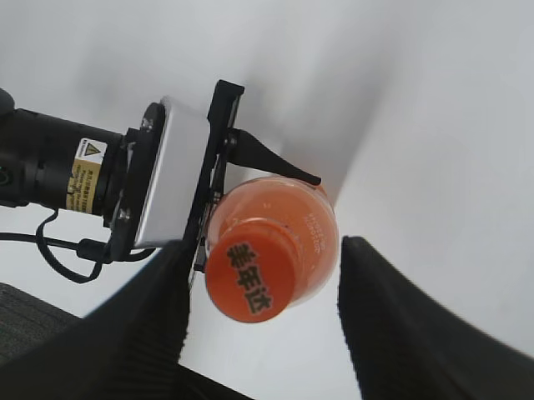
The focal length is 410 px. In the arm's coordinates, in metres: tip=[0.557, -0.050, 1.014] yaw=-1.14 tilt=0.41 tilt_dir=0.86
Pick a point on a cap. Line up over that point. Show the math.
Cap: at (252, 283)
Going straight down, the gripper lands at: (266, 267)
Error right in the picture ≈ -0.004 m
Error up in the picture ≈ -0.005 m
Picture right, in the arm's axes = (cos(yaw), sin(yaw)) = (cos(-1.14), sin(-1.14)) = (0.418, -0.909)
Picture up, in the arm's axes = (-sin(yaw), cos(yaw)) = (0.909, 0.418)
Move = error right × picture right + error up × picture up = -0.004 × (0.418, -0.909) + (-0.005) × (0.909, 0.418) = (-0.006, 0.002) m
Target = tip + move = (0.557, -0.050) + (-0.006, 0.002) = (0.551, -0.048) m
Length of the move = √((-0.006)² + 0.002²) = 0.006 m
Already lined up (within 0.02 m)? 0.006 < 0.02, so yes
